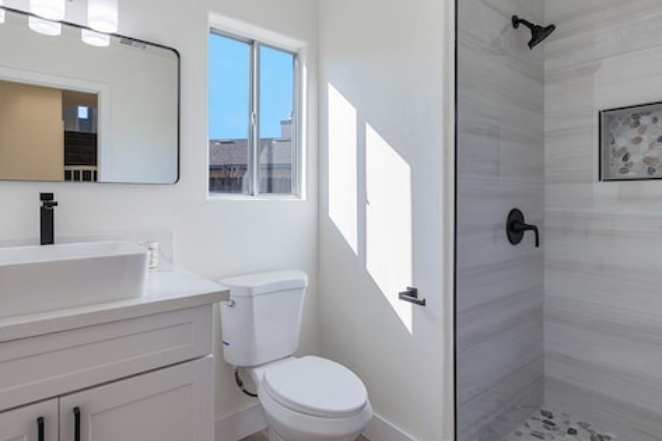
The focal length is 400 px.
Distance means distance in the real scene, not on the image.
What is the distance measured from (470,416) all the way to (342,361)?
672 mm

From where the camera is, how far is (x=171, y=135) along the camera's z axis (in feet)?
5.51

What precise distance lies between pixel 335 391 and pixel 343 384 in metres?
0.06

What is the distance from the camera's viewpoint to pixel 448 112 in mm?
1614

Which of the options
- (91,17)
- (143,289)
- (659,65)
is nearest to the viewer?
(143,289)

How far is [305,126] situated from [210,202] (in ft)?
2.34

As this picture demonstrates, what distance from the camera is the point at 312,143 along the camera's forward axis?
2216 millimetres

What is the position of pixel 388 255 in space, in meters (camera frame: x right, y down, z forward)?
(0.26, 0.16, 1.87)

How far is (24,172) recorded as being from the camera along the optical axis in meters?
1.36

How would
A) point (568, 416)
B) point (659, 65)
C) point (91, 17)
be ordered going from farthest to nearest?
point (568, 416) > point (659, 65) > point (91, 17)

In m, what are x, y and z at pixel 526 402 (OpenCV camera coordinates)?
(0.97, 0.90, 2.08)

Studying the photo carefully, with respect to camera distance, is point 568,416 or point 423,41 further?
point 568,416

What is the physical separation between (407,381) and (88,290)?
1350 millimetres

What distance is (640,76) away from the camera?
1831 millimetres

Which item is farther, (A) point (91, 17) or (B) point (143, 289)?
(A) point (91, 17)

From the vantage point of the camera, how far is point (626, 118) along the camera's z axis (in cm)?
189

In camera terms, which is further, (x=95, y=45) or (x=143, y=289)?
(x=95, y=45)

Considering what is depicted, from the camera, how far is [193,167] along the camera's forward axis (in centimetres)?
177

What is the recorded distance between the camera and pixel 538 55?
206 cm

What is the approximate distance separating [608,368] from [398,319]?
3.49 feet

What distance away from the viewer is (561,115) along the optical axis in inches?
81.5

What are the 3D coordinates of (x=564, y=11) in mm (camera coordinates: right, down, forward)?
(1180, -1060, 2027)

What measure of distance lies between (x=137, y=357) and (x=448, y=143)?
1.34 metres
